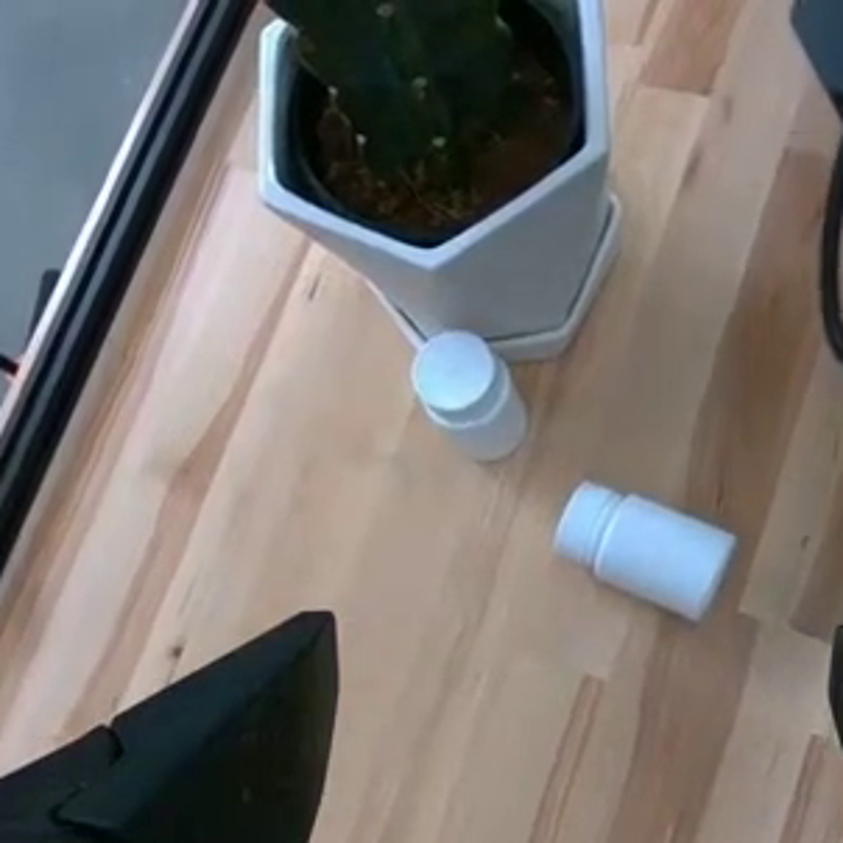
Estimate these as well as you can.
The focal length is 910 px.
(1) Given that the cactus won't move, must the bottle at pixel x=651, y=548 go left or right to reach it?
Solution: left
(2) Which horizontal direction in the frame leads the bottle to the white hexagonal pot at pixel x=506, y=280?
Solution: left
(3) Is the width of the bottle greater than 7 centimeters? Reply YES or NO.
Solution: NO
(4) Where is the cactus vertically in the frame compared to the white hexagonal pot at pixel x=506, y=280, up or down?
Solution: up
(5) Direction in the image for moving the white hexagonal pot at pixel x=506, y=280 to the bottle? Answer up or down.
Solution: down
